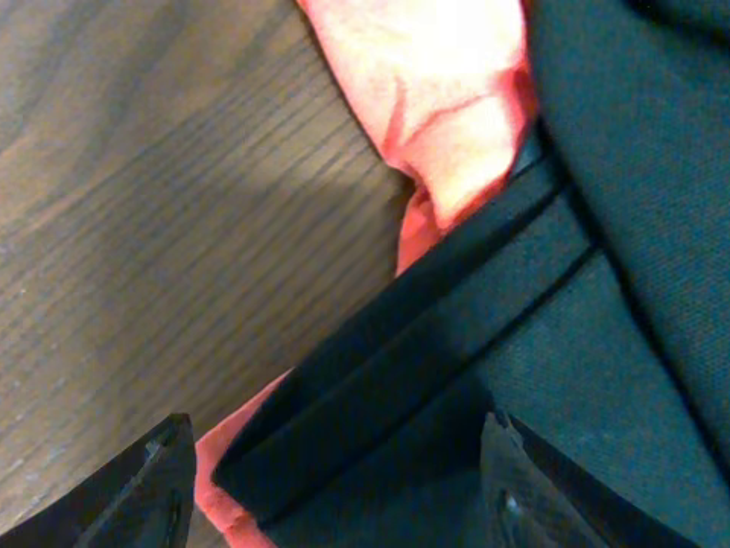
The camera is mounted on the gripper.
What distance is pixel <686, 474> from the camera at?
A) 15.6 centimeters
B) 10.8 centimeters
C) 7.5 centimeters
B) 10.8 centimeters
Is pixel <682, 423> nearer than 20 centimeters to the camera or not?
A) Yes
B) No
A) Yes
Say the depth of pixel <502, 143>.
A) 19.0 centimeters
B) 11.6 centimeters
B) 11.6 centimeters
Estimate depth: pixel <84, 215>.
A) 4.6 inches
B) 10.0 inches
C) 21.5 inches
A) 4.6 inches
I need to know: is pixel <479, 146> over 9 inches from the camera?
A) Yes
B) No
B) No
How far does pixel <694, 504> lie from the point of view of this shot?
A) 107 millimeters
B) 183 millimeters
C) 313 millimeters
A) 107 millimeters
